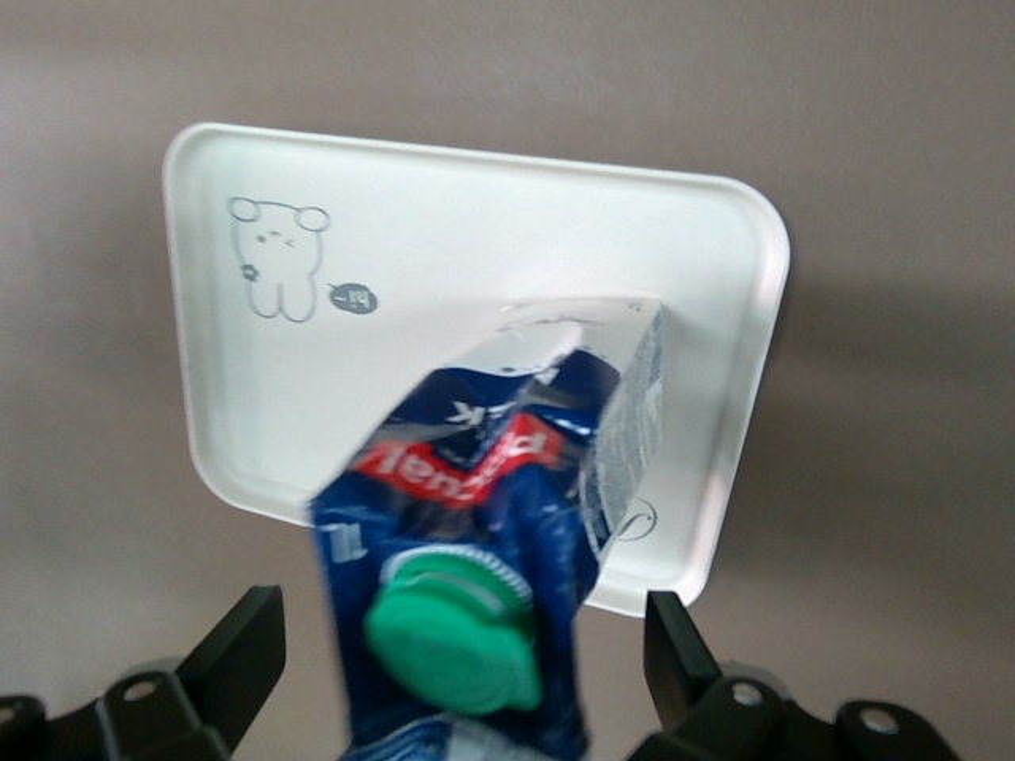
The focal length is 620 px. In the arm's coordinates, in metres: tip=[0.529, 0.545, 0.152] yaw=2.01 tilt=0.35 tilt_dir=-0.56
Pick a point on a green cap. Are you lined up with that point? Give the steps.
Green cap: pixel (449, 625)
Where the gripper would land: (470, 606)
Gap right in the image ≈ 0.013 m, ignoring height (the point only appears left of the landing spot because of the viewpoint)
Gap up in the image ≈ 0.029 m, ignoring height (the point only appears below the landing spot because of the viewpoint)
Image right, in the arm's axes = (cos(yaw), sin(yaw)) = (cos(2.01), sin(2.01)) = (-0.425, 0.905)
Image up, in the arm's axes = (-sin(yaw), cos(yaw)) = (-0.905, -0.425)
Move = gap right * image right + gap up * image up = 0.013 * (-0.425, 0.905) + 0.029 * (-0.905, -0.425) = (-0.032, -0.001) m
Goal = tip + move = (0.529, 0.545) + (-0.032, -0.001) = (0.497, 0.544) m
Length of the move = sqrt((-0.032)^2 + (-0.001)^2) = 0.032 m
Lined up (within 0.02 m)? 0.032 >= 0.02, so no
